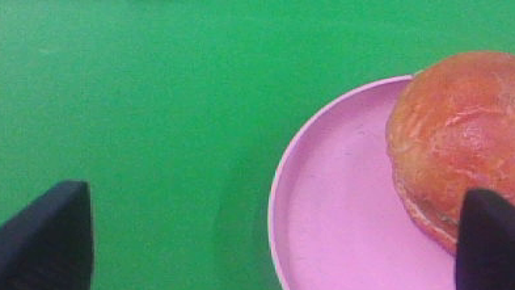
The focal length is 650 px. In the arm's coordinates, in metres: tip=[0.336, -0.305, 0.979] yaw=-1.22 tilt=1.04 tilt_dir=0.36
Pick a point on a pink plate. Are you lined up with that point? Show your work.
Pink plate: at (367, 284)
Going straight down, the gripper lands: below the picture
Offset right in the picture ≈ 0.050 m
Offset up in the picture ≈ 0.078 m
Picture right, in the arm's axes = (cos(yaw), sin(yaw)) = (cos(-1.22), sin(-1.22)) = (0.344, -0.939)
Picture up, in the arm's axes = (-sin(yaw), cos(yaw)) = (0.939, 0.344)
Move = offset right × picture right + offset up × picture up = 0.050 × (0.344, -0.939) + 0.078 × (0.939, 0.344) = (0.090, -0.020) m
Target = tip + move = (0.336, -0.305) + (0.090, -0.020) = (0.426, -0.325) m
Distance to move = √(0.090² + (-0.020)²) = 0.092 m
Lined up (within 0.02 m)? 0.092 ≥ 0.02, so no
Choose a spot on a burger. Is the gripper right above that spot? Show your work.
Burger: at (486, 120)
Going straight down, the gripper lands: below the picture
Offset right in the picture ≈ 0.103 m
Offset up in the picture ≈ 0.124 m
Picture right, in the arm's axes = (cos(yaw), sin(yaw)) = (cos(-1.22), sin(-1.22)) = (0.344, -0.939)
Picture up, in the arm's axes = (-sin(yaw), cos(yaw)) = (0.939, 0.344)
Move = offset right × picture right + offset up × picture up = 0.103 × (0.344, -0.939) + 0.124 × (0.939, 0.344) = (0.152, -0.054) m
Target = tip + move = (0.336, -0.305) + (0.152, -0.054) = (0.488, -0.359) m
Distance to move = √(0.152² + (-0.054)²) = 0.161 m
Lined up (within 0.02 m)? 0.161 ≥ 0.02, so no
